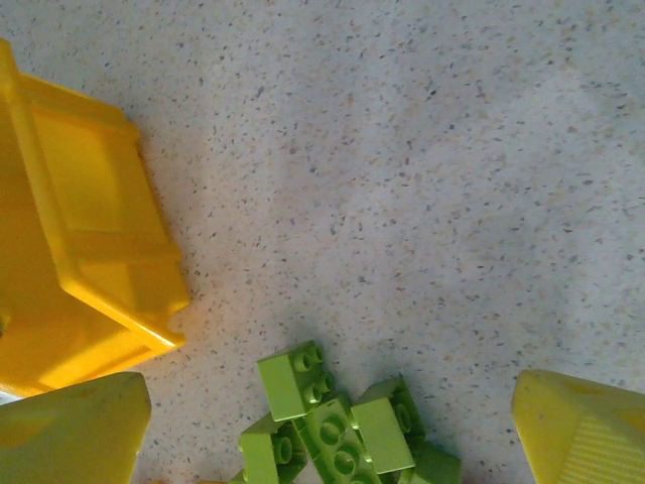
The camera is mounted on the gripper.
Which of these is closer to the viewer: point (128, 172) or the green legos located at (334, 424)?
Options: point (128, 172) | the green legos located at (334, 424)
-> the green legos located at (334, 424)
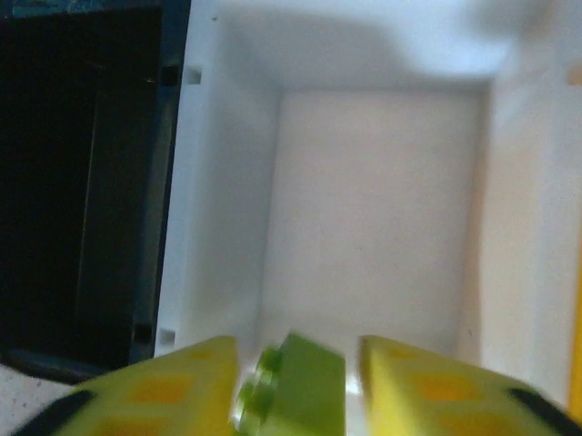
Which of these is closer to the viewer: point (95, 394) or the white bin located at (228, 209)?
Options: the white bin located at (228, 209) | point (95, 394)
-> point (95, 394)
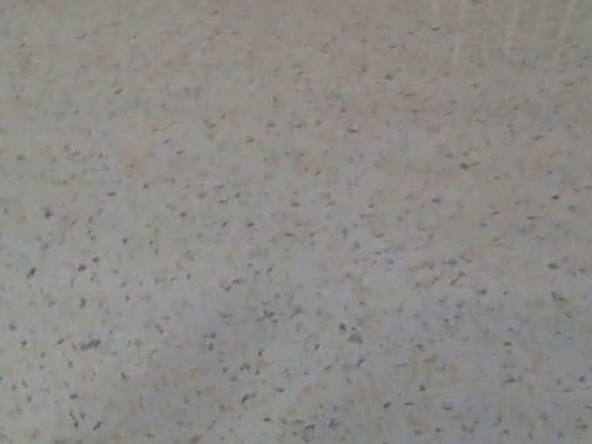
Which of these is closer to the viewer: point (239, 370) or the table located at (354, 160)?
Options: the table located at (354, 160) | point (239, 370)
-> point (239, 370)
